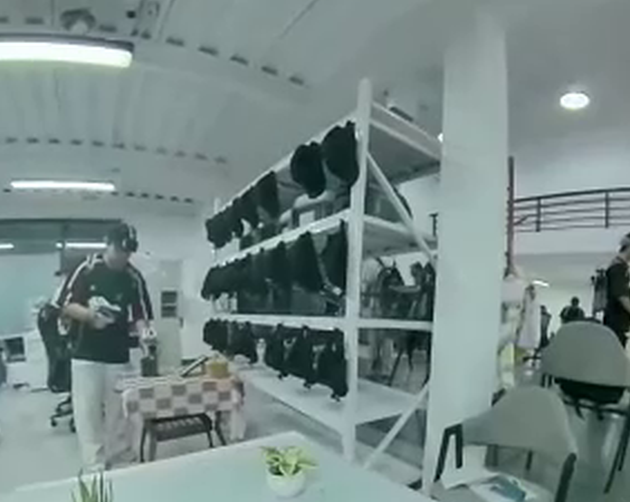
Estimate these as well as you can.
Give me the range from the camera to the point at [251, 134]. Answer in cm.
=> Around 401.6 centimetres
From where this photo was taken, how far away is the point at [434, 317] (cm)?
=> Around 149.0 centimetres
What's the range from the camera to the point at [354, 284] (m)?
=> Around 1.314 metres
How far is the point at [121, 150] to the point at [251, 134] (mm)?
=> Around 1585 millimetres
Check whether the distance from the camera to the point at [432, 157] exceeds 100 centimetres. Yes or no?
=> Yes
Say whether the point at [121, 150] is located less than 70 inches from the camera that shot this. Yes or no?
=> No
